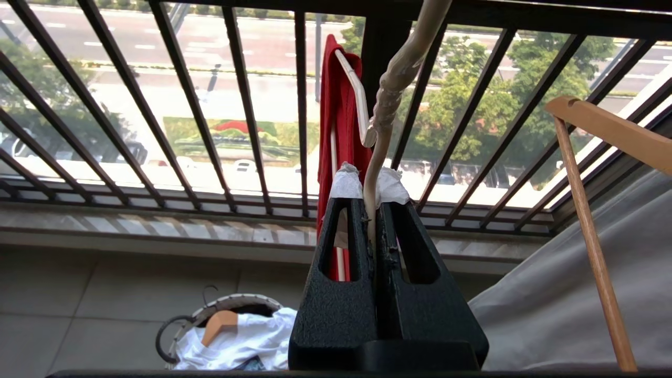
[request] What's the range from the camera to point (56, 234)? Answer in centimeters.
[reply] 126.7 cm
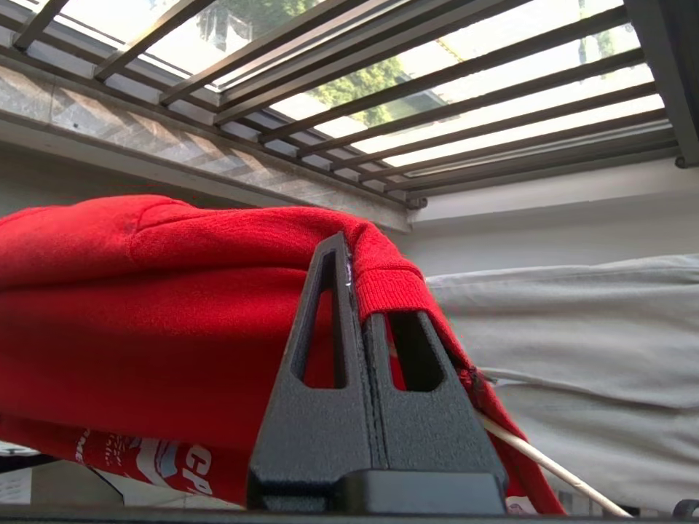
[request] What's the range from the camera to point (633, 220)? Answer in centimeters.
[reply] 134.1 cm
